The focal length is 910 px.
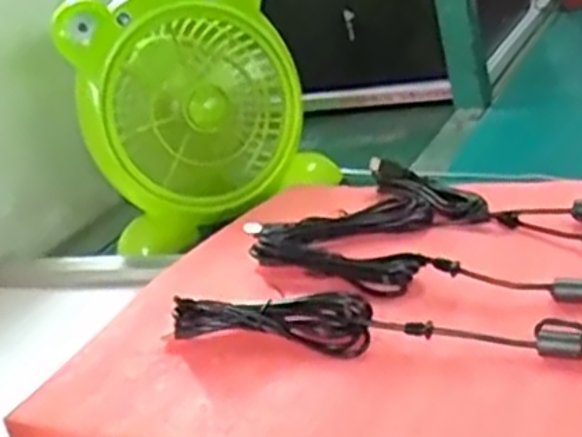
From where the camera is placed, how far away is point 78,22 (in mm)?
915

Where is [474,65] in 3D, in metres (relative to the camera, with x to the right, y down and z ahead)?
(0.230, -0.191, 1.125)

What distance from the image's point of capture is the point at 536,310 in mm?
618

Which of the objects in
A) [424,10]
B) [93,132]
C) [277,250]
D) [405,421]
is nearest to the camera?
[405,421]

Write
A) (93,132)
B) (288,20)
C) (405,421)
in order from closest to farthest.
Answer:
(405,421) < (93,132) < (288,20)

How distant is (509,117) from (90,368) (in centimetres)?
65.3

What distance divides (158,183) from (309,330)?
0.383 metres

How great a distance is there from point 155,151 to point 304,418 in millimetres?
458

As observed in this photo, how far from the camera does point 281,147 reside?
1.027 metres

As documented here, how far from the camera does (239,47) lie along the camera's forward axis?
102.7cm

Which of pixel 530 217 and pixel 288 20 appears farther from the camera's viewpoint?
pixel 288 20

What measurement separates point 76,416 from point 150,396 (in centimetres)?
4.8

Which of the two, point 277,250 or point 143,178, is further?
point 143,178

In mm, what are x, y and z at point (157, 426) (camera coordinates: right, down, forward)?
(-83, 130, 575)

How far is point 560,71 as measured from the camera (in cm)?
117.4

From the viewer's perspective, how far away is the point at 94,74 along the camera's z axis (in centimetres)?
93.3

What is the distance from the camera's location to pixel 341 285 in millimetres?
695

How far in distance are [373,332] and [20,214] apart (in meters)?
0.623

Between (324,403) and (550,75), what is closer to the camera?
(324,403)

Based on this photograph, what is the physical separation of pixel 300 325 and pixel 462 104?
61.4 cm

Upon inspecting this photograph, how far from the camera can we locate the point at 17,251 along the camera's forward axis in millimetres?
1089

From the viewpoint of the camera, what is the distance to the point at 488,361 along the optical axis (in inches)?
22.59

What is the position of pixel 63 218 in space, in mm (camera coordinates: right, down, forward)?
(-290, 0, 1181)
